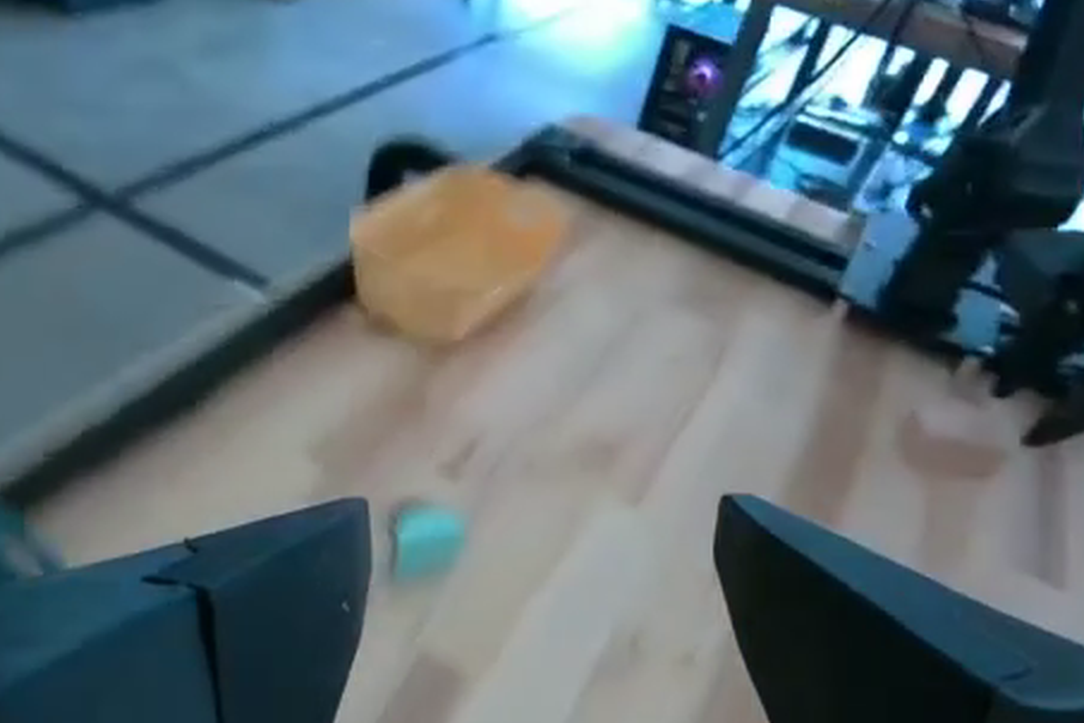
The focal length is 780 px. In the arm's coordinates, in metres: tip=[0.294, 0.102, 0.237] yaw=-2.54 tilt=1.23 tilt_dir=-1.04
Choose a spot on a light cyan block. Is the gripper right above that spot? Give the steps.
Light cyan block: pixel (427, 535)
Going straight down, the gripper lands: below the picture
Offset right in the picture ≈ 0.010 m
Offset up in the picture ≈ 0.179 m
Picture right, in the arm's axes = (cos(yaw), sin(yaw)) = (cos(-2.54), sin(-2.54)) = (-0.824, -0.566)
Picture up, in the arm's axes = (-sin(yaw), cos(yaw)) = (0.566, -0.824)
Move = offset right × picture right + offset up × picture up = 0.010 × (-0.824, -0.566) + 0.179 × (0.566, -0.824) = (0.093, -0.153) m
Target = tip + move = (0.294, 0.102) + (0.093, -0.153) = (0.387, -0.051) m
Length of the move = √(0.093² + (-0.153)²) = 0.179 m
Lined up (within 0.02 m)? 0.179 ≥ 0.02, so no
